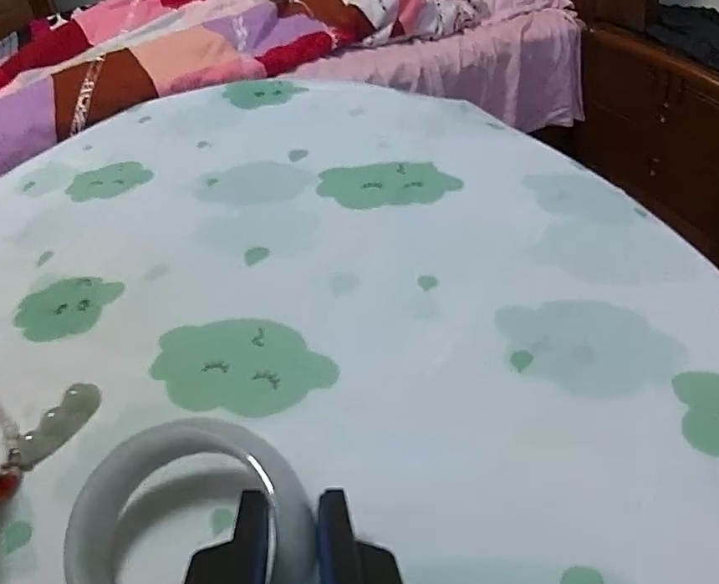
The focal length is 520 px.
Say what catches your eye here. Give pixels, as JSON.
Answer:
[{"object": "bangle", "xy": [102, 517]}]

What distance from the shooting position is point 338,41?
95.2cm

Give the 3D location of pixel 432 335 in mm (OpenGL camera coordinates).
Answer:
(25, -15, -175)

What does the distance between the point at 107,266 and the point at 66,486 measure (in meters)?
0.124

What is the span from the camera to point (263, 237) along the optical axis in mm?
231

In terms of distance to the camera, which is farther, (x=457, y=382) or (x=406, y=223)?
(x=406, y=223)

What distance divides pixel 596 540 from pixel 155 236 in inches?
9.18

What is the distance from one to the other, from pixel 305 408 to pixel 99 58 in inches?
36.23

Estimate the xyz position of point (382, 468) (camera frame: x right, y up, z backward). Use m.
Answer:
(0.007, -0.050, -0.140)

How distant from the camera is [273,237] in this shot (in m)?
0.230

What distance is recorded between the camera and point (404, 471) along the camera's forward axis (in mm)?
138

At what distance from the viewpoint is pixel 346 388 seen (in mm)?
163

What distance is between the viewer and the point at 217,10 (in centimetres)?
96.6

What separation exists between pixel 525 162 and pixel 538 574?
0.201 metres

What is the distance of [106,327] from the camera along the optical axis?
202 millimetres

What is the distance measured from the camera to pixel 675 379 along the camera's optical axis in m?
0.143

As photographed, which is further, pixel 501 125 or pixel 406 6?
pixel 406 6

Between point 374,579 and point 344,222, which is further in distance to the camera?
point 344,222
